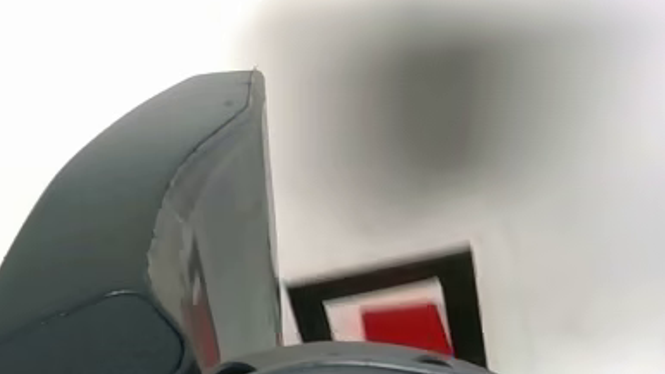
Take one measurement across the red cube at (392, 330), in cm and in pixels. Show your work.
Physical size ≈ 4.3 cm
Opposite edges: (364, 330), (443, 330)
Size in pixels = 443 - 364 = 79 px
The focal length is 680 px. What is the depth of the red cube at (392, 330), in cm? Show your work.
Depth = focal length × physical size / size in pixels = 680 × 4.3 / 79 = 37.0 cm
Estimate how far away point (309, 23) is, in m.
0.29
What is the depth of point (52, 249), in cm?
8.1
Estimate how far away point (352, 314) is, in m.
0.36
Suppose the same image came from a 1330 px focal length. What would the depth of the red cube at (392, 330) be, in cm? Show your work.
Depth = focal length × physical size / size in pixels = 1330 × 4.3 / 79 = 72.4 cm
